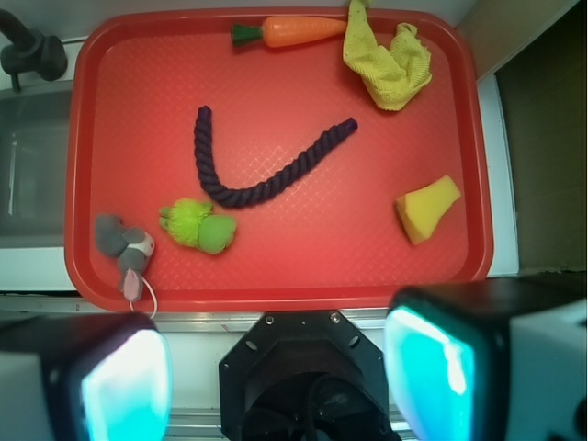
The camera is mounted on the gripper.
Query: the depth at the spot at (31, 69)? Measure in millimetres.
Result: 284 millimetres.
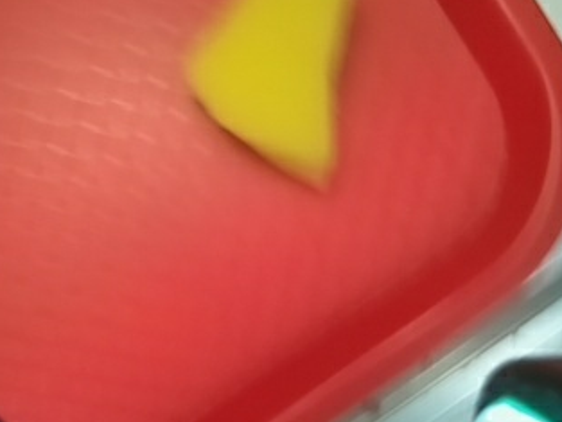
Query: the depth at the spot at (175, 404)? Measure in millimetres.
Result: 177 millimetres.
